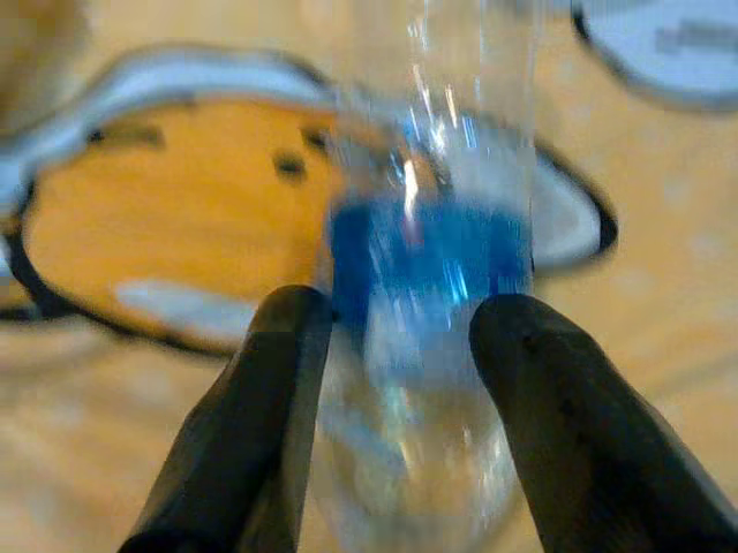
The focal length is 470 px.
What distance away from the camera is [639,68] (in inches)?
8.22

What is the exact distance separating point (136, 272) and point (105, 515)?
7.3 centimetres

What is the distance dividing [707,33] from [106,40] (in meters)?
0.28

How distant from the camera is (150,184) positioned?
0.17 metres

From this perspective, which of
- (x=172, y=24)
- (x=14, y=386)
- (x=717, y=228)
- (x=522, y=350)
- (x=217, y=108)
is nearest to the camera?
(x=522, y=350)

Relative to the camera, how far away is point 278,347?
72mm

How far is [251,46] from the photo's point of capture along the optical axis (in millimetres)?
220

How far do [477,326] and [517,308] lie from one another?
0.036 ft

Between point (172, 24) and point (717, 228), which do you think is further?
point (172, 24)

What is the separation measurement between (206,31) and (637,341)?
22.9cm

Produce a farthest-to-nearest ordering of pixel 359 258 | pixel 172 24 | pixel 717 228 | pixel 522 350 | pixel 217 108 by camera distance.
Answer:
pixel 172 24
pixel 217 108
pixel 717 228
pixel 359 258
pixel 522 350

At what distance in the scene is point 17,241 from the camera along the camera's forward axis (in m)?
0.16

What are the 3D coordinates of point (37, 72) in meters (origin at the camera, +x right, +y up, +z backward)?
(-0.144, 0.086, -0.200)

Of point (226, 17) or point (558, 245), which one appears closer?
point (558, 245)

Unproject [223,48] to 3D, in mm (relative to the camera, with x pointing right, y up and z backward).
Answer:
(-70, 105, -218)

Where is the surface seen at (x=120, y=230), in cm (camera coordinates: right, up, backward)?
(-8.9, 1.4, -16.5)

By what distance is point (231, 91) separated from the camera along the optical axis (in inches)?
7.93

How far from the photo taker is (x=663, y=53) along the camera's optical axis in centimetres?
21.3

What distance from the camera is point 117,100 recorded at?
0.20 m

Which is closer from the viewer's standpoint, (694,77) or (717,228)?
(717,228)

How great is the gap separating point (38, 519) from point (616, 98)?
0.25 meters

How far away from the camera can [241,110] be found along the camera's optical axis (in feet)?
0.64

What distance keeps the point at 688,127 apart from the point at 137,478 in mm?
235
